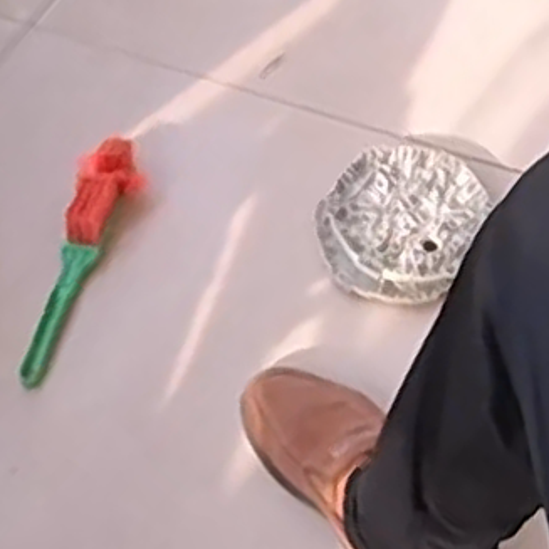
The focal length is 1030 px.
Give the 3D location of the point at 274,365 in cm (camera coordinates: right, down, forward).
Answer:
(0.1, 7.7, 90.7)

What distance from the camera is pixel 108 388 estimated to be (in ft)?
2.951

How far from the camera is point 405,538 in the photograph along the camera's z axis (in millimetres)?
696

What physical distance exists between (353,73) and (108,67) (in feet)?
0.854

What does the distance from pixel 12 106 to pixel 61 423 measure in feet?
1.128

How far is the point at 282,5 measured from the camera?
118.0cm

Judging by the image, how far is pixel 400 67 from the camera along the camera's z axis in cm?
111.6

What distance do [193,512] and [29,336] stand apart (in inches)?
8.40

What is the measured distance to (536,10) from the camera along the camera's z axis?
119.5 cm

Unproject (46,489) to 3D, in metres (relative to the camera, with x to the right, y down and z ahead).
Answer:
(-0.181, 0.169, 0.858)

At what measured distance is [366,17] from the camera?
1158 millimetres

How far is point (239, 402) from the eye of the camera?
0.896m

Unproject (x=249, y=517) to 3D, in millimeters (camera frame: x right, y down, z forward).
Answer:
(-19, 194, 855)

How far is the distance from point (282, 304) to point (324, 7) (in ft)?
1.307

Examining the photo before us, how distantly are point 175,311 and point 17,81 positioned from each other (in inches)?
12.29

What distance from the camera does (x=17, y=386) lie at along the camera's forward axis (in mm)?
901

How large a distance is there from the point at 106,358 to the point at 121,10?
432 mm

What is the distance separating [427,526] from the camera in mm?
685
